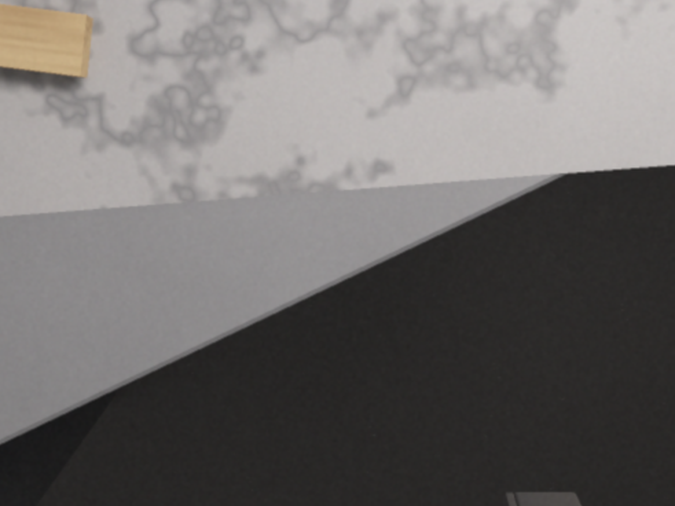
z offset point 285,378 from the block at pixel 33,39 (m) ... 0.920
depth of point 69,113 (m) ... 0.370
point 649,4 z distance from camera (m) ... 0.373
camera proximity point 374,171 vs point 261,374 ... point 374,171
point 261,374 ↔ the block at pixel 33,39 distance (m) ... 0.949
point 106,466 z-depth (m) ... 1.282
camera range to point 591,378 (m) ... 1.288
